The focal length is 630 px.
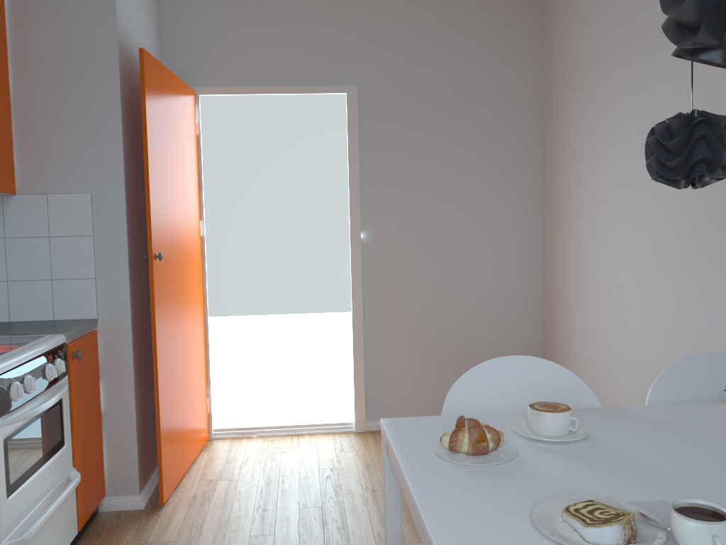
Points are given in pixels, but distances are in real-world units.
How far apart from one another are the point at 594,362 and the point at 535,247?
2.86ft

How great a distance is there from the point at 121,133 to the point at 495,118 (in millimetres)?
2162

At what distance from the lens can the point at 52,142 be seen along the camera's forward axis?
2707mm

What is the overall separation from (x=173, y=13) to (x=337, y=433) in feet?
8.61

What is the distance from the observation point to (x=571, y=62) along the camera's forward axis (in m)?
3.37

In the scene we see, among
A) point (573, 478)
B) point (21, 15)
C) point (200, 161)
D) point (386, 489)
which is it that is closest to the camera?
point (573, 478)

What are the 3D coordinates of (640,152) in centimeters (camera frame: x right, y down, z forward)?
(128, -49, 272)

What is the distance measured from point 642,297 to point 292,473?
6.10 ft

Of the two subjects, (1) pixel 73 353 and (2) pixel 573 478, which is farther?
(1) pixel 73 353

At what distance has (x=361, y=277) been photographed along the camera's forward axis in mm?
3730

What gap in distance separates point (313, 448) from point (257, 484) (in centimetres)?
54

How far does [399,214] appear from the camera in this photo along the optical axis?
12.3 feet

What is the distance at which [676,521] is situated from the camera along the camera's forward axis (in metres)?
0.85

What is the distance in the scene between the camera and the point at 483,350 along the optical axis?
3.84 meters

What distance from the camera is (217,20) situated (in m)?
3.61

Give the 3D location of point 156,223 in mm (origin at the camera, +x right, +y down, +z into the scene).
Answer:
(-841, -186, 2814)

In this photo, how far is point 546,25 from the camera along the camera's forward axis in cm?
369

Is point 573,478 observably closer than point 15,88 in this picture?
Yes

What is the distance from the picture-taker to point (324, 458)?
3.37m

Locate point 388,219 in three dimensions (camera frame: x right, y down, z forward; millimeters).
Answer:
(263, -274, 3752)

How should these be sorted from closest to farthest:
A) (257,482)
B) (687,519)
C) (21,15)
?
(687,519) < (21,15) < (257,482)

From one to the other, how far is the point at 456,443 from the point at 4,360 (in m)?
1.43

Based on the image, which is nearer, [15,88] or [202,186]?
[15,88]
